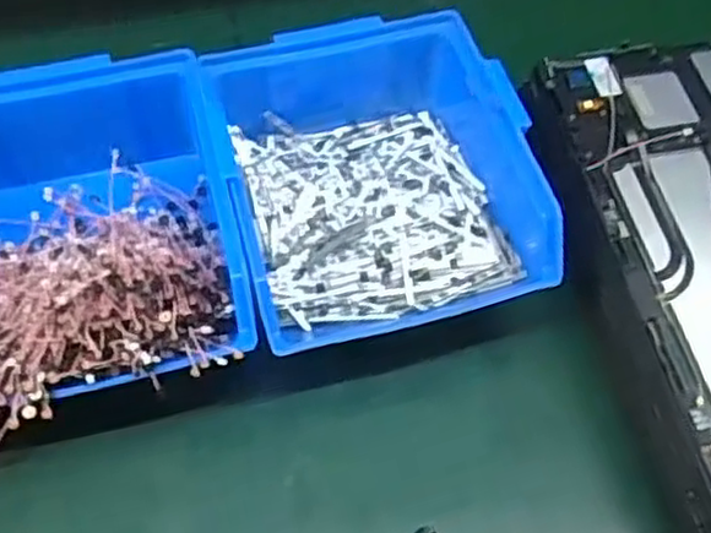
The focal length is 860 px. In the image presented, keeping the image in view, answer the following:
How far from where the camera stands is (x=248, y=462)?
0.343 metres

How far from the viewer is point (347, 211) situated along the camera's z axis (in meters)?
0.388

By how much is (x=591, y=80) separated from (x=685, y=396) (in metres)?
0.154

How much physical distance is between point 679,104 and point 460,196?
0.108 meters

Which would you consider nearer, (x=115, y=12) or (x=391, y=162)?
(x=391, y=162)

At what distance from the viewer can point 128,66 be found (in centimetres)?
36.1

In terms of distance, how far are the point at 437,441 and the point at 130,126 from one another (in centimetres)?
19.7

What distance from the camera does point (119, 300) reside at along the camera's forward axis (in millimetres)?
325

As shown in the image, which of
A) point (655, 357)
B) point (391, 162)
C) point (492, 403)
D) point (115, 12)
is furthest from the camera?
point (115, 12)

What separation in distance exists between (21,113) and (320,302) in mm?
153

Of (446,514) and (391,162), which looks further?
(391,162)

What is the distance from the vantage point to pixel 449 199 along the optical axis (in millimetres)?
385

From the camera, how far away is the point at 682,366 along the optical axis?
32.0cm

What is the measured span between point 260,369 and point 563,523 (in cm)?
13.5

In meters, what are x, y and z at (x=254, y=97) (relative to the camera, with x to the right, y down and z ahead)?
(-0.048, -0.081, 0.407)

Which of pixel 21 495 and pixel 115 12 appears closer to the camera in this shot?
pixel 21 495

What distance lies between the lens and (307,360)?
1.182 feet

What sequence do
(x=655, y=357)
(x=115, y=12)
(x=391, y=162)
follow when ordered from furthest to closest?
(x=115, y=12) → (x=391, y=162) → (x=655, y=357)

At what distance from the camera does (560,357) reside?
37.0cm

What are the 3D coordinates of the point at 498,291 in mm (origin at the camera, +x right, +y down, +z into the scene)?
(59, 10, 352)

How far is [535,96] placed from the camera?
0.393 metres

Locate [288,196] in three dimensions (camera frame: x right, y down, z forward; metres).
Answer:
(-0.030, -0.032, 0.387)

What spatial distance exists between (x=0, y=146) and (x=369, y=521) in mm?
226
